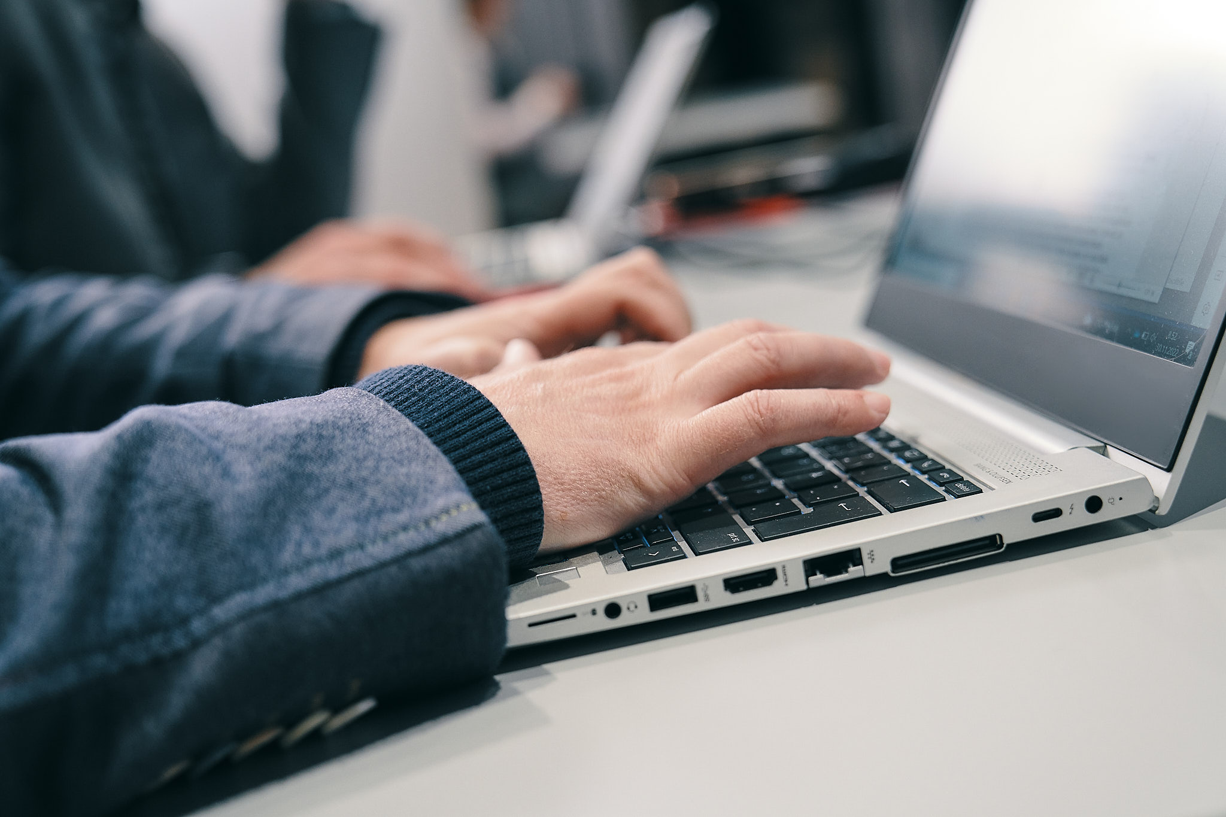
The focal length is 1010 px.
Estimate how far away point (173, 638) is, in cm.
23.4
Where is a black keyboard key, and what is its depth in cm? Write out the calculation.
Position in the image: (818, 518)
Edges: (756, 533), (876, 507)
Size in pixels = sqrt((876 - 756)^2 + (533 - 507)^2) = 123 px
Real size: about 3.5 cm
Distance = focal length * real size / size in pixels = 1010 * 3.5 / 123 = 28.7 cm
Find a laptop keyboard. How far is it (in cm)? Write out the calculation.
Position in the image: (796, 495)
Edges: (612, 543), (939, 462)
Size in pixels = sqrt((939 - 612)^2 + (543 - 462)^2) = 337 px
Real size: about 10.3 cm
Distance = focal length * real size / size in pixels = 1010 * 10.3 / 337 = 30.9 cm
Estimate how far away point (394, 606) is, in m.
0.244
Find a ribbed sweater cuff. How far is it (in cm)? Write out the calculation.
Position in the image: (472, 450)
Edges: (403, 366), (541, 535)
Size in pixels = sqrt((541 - 403)^2 + (535 - 366)^2) = 218 px
Real size: about 6.1 cm
Distance = focal length * real size / size in pixels = 1010 * 6.1 / 218 = 28.3 cm
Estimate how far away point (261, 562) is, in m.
0.242
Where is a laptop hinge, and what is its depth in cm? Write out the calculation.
Position in the image: (986, 402)
Edges: (865, 338), (1106, 453)
Size in pixels = sqrt((1106 - 865)^2 + (453 - 338)^2) = 267 px
Real size: about 9.9 cm
Distance = focal length * real size / size in pixels = 1010 * 9.9 / 267 = 37.4 cm
